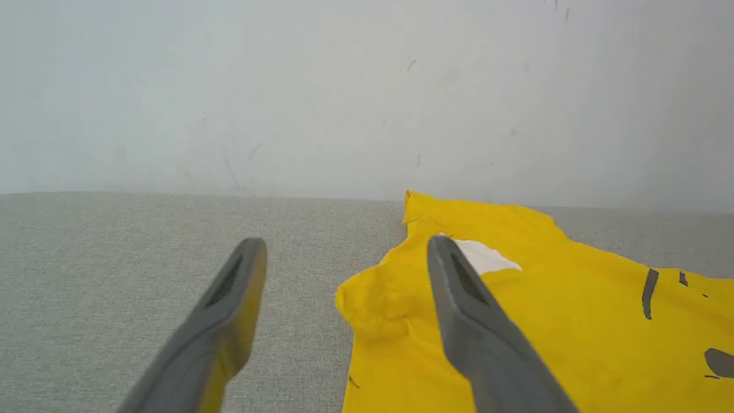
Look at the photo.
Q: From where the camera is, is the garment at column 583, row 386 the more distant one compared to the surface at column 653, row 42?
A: no
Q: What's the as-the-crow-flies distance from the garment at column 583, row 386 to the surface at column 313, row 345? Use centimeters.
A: 16.4 centimeters
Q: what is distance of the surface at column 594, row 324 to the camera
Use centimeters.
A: 29.4 centimeters
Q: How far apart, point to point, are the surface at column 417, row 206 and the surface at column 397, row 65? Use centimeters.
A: 21.0 centimeters
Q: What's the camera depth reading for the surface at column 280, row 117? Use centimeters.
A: 55.1 centimeters
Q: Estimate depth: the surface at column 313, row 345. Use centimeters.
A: 26.4 centimeters
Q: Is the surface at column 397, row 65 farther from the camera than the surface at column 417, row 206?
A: yes
